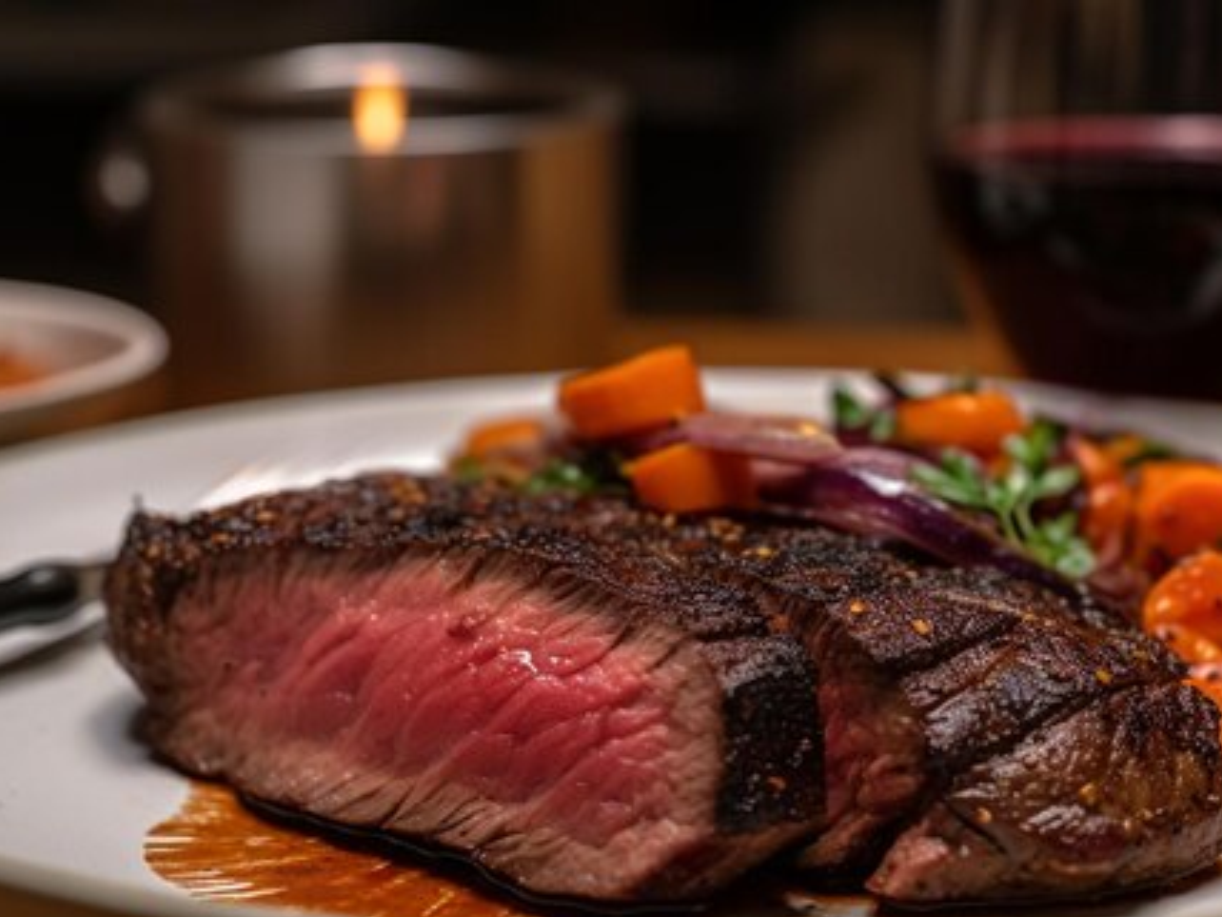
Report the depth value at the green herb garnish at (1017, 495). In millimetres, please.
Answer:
505
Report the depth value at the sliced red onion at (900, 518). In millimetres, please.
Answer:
488
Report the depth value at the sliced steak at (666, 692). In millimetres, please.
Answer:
435
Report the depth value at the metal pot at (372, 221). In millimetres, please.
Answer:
694
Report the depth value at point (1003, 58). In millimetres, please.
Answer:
686
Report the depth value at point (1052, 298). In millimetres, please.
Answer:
654
